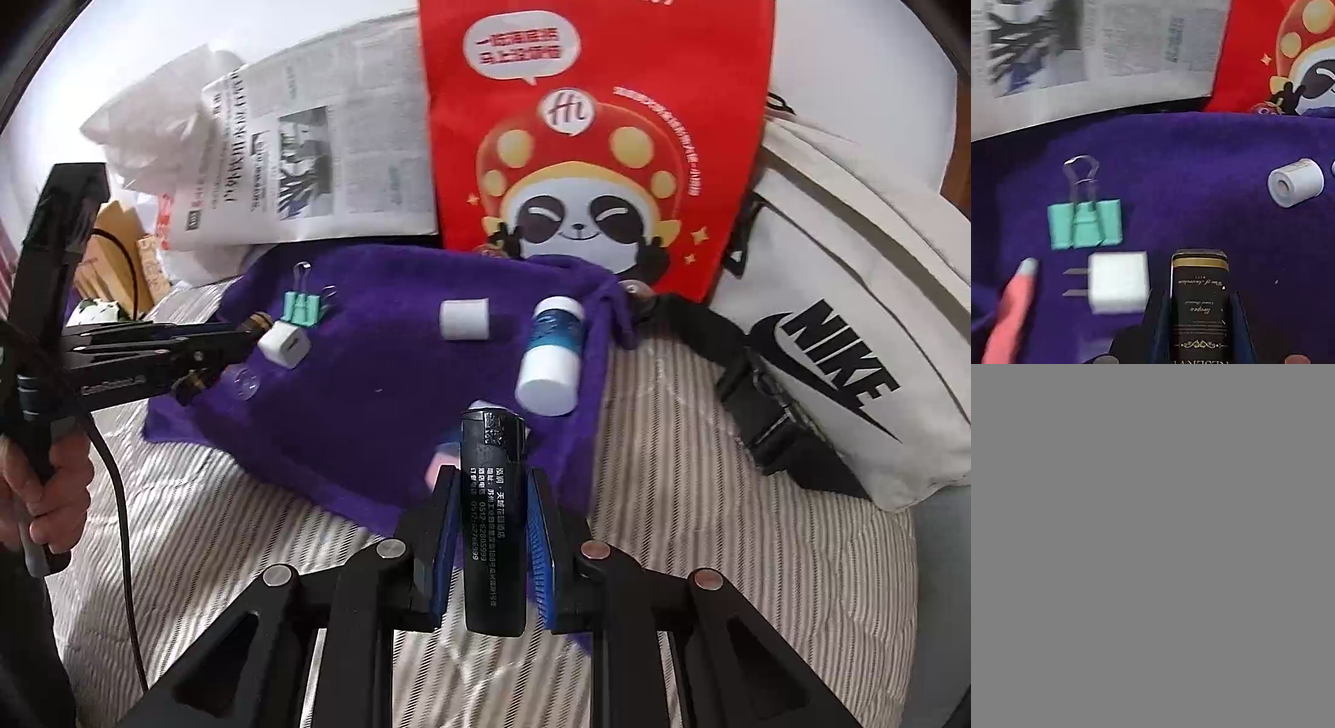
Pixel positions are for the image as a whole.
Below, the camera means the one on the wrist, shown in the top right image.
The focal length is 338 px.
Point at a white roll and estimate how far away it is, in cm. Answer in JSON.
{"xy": [1296, 182], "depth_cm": 22.7}
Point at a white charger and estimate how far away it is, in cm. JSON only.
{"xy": [1119, 283], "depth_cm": 16.0}
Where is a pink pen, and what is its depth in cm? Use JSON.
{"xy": [1008, 322], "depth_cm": 14.7}
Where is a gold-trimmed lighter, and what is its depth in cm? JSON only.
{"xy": [1201, 349], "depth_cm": 11.0}
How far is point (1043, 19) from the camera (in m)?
0.156
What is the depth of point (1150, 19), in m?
0.185
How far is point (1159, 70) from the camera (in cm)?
21.2
